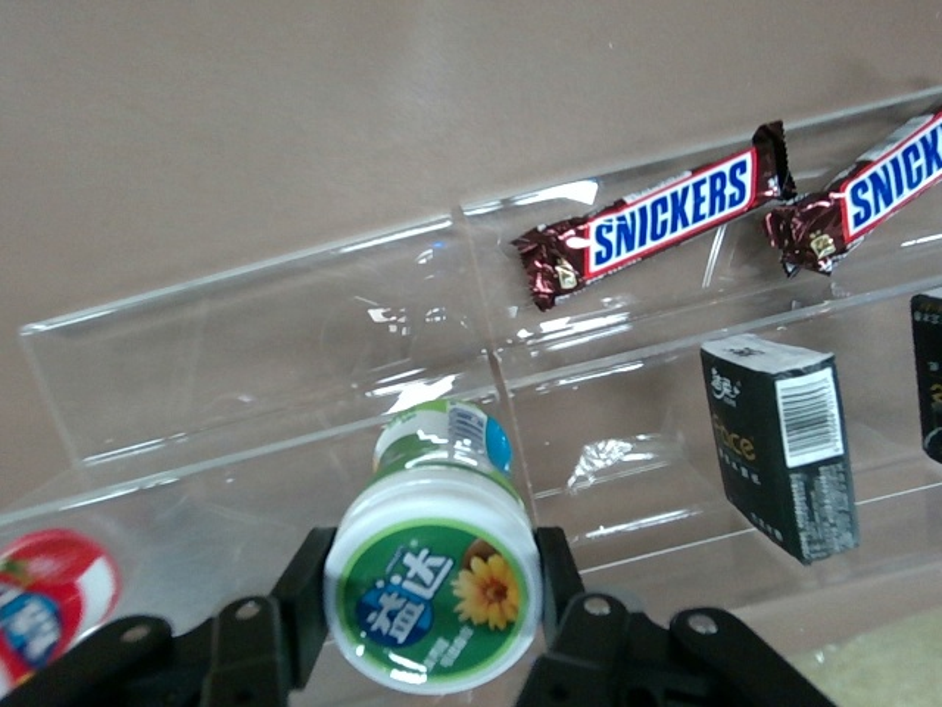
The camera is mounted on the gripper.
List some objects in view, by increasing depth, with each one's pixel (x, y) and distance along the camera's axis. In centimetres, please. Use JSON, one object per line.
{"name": "black small box", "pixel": [776, 410], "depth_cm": 19.2}
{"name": "red round container", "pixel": [58, 585], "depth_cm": 21.9}
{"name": "snickers bar", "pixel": [560, 259], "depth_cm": 27.9}
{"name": "snickers bar", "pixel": [814, 231], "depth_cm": 28.2}
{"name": "clear acrylic display rack", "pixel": [206, 426], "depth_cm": 32.8}

